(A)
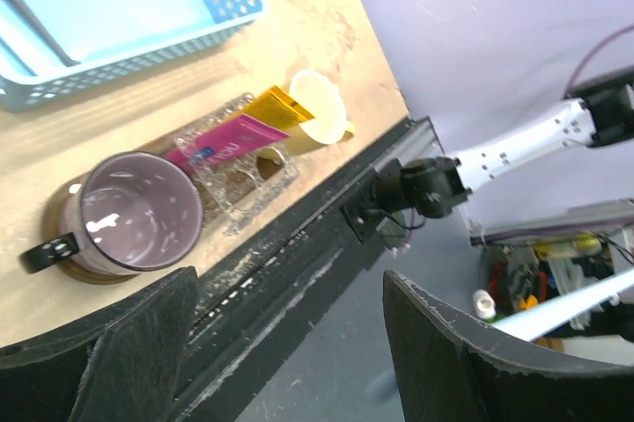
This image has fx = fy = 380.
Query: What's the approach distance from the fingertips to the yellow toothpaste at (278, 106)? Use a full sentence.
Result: Depth-wise, along the approach, the yellow toothpaste at (278, 106) lies in front of the fingers by 18.9 centimetres.
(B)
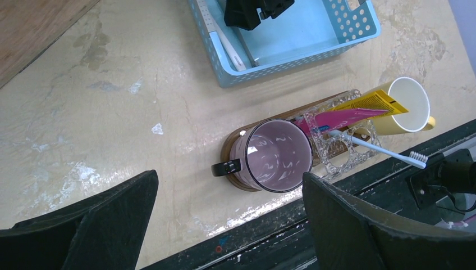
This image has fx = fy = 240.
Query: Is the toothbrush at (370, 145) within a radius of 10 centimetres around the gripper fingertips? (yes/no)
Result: no
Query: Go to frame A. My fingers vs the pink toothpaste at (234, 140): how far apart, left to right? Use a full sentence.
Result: The sideways correction needed to align the end effector with the pink toothpaste at (234, 140) is 5.0 centimetres to the left.
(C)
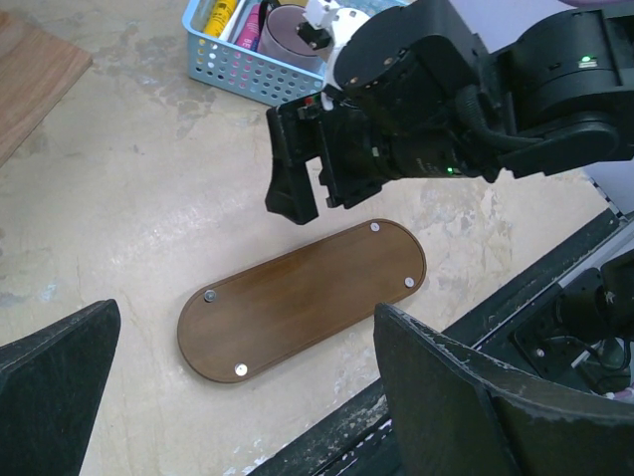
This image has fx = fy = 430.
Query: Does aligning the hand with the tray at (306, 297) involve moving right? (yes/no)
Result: yes
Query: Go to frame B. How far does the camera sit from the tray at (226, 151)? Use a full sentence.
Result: Measured from the camera, the tray at (226, 151) is 36.0 centimetres away.
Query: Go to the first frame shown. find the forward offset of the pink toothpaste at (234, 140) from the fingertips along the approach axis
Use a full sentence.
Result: The gripper's remaining advance to be level with the pink toothpaste at (234, 140) is 15.9 centimetres.
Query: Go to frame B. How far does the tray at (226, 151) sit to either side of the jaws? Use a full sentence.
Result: With respect to the gripper tips, the lateral displacement of the tray at (226, 151) is 1.5 centimetres to the left.
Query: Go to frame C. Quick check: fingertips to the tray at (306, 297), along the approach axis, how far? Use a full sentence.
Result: For the fingertips to be even with the tray at (306, 297), the arm must advance 18.2 centimetres.
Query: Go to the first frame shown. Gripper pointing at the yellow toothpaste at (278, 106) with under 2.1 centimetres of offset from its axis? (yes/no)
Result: no
